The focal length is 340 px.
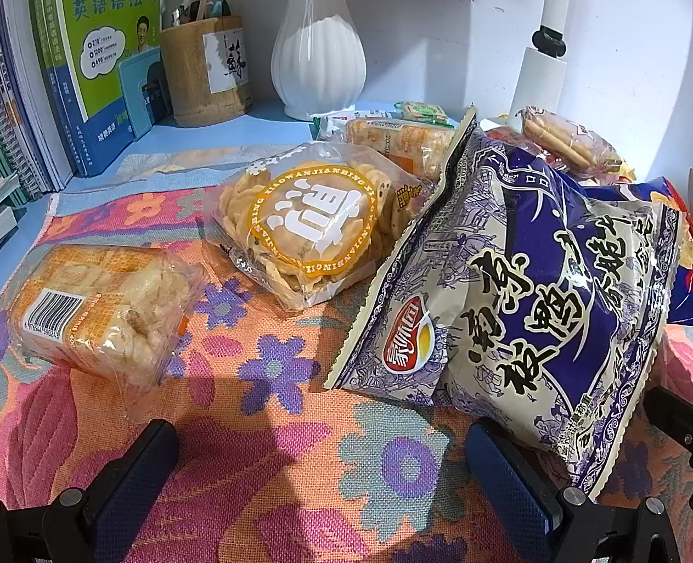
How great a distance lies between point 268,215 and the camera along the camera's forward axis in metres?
0.128

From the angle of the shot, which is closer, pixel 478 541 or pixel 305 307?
pixel 478 541

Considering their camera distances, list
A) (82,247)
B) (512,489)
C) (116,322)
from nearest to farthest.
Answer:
(512,489) → (116,322) → (82,247)

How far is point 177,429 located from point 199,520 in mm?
34

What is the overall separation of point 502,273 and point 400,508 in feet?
0.252

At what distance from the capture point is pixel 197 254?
0.154m

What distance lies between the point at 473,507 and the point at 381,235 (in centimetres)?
11.0

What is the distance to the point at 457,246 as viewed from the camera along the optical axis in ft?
0.297

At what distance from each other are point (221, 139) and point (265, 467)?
0.291 m

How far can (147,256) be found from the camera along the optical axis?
4.50 inches

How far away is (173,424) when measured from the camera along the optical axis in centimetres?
9.9

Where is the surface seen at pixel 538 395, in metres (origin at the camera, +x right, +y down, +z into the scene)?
(0.054, 0.030, 0.079)

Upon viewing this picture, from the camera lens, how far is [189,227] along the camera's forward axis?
6.57 inches

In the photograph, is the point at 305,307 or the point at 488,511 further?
the point at 305,307

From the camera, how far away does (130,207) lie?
0.179 metres

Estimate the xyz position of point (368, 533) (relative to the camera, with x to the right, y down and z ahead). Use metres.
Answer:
(0.008, 0.075, 0.081)

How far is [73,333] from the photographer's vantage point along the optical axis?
0.286 ft

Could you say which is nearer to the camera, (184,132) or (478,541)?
(478,541)

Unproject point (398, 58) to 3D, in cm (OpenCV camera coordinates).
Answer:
(6.6, -26.1, 32.9)

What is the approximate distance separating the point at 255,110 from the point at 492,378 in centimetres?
37.2

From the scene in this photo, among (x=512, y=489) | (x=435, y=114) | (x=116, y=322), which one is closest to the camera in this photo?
(x=512, y=489)

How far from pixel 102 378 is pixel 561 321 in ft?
0.521

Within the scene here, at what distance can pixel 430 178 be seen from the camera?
188 mm
